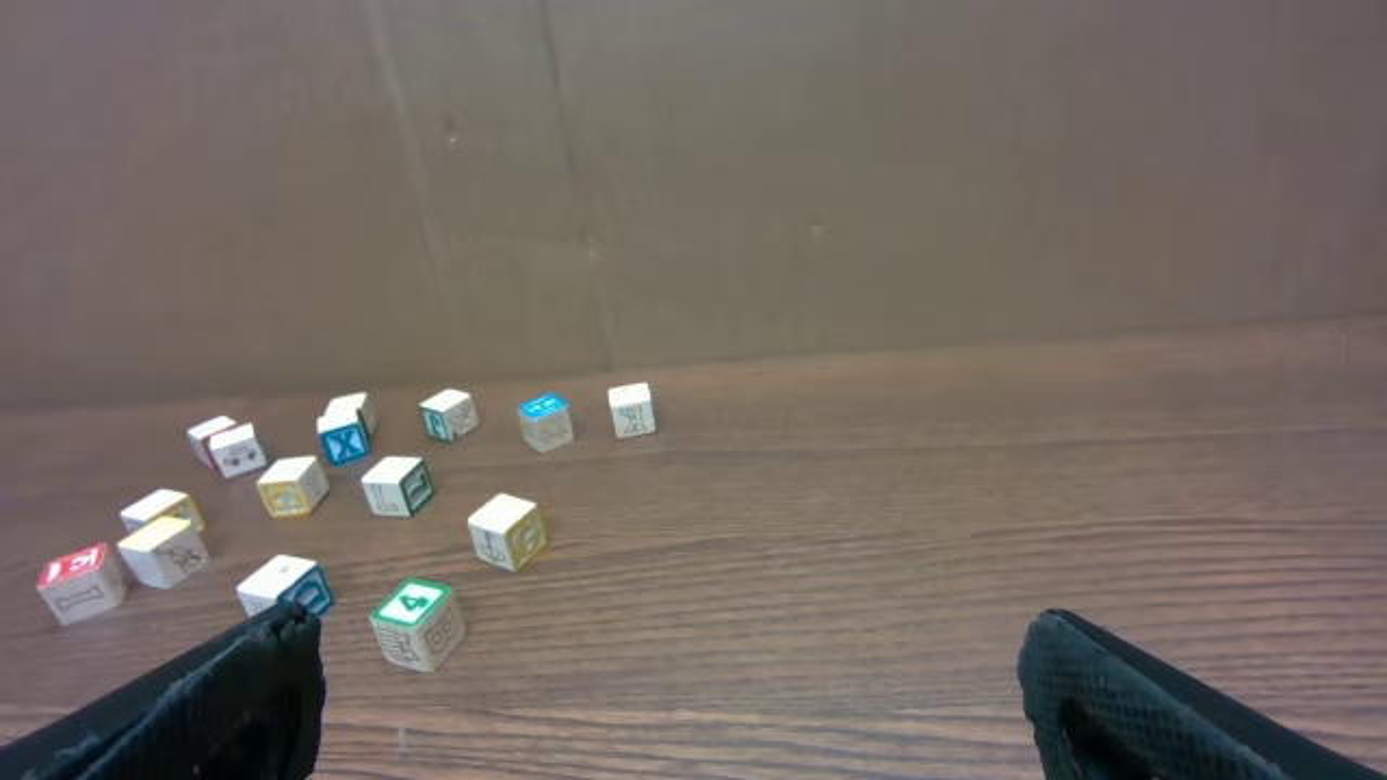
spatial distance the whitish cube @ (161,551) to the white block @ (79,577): 40 millimeters
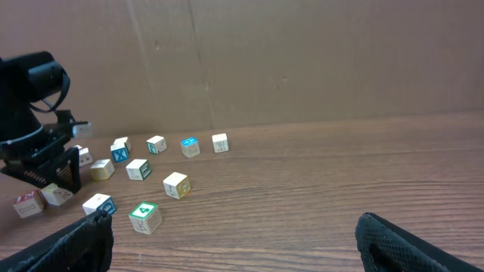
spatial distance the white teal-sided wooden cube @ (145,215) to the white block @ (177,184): 74 millimeters
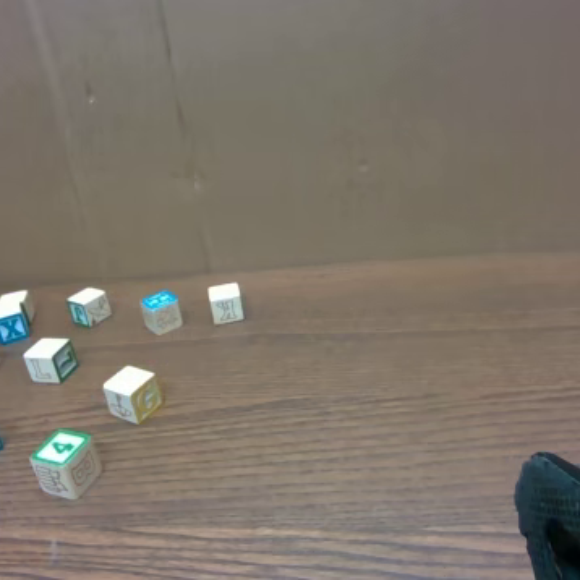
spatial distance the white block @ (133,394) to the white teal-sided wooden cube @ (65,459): 72 millimeters
